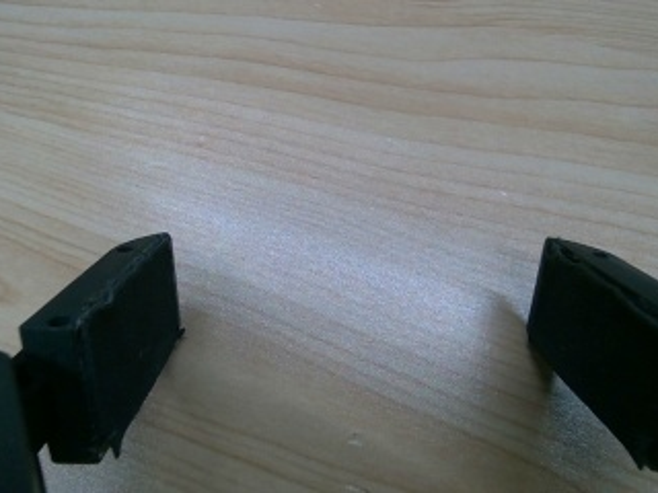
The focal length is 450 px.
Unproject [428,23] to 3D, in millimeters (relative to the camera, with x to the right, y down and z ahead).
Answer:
(33, -74, 149)

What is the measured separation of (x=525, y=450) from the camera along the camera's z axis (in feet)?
0.292

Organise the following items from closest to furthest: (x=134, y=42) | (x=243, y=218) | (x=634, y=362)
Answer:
1. (x=634, y=362)
2. (x=243, y=218)
3. (x=134, y=42)

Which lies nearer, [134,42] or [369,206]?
[369,206]

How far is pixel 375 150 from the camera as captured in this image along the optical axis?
0.405 feet

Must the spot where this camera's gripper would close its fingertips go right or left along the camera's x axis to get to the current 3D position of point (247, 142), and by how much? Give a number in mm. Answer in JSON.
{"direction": "left", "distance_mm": 28}

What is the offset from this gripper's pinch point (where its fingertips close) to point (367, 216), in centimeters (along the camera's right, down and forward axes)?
(0.4, -1.4, 0.1)

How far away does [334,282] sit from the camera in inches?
4.13

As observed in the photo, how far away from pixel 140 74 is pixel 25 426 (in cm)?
11.6

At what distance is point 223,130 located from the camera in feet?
0.413

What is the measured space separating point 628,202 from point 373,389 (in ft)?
0.274

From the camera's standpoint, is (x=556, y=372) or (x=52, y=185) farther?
(x=52, y=185)

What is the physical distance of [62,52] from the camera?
139 mm

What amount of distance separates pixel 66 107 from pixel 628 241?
15.7 centimetres

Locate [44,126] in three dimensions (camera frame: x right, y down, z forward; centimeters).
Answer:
(-8.2, -3.5, 12.6)

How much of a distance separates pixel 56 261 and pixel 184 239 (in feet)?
0.102

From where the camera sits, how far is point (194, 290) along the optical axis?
103 mm

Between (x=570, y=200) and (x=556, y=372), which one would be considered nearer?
(x=556, y=372)

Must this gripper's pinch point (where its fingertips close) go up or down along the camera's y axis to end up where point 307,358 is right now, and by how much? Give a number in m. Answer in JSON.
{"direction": "down", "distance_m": 0.018}

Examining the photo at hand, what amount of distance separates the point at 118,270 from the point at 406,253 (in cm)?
6.5

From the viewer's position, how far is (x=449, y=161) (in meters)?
0.122

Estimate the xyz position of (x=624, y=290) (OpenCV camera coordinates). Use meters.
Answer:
(0.046, 0.007, 0.070)

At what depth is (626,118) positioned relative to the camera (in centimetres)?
13.1

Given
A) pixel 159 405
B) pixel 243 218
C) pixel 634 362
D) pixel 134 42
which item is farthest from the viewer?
pixel 134 42

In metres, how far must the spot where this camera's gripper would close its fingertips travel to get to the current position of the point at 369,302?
0.012

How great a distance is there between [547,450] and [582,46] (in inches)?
4.95

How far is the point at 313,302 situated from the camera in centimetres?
10.2
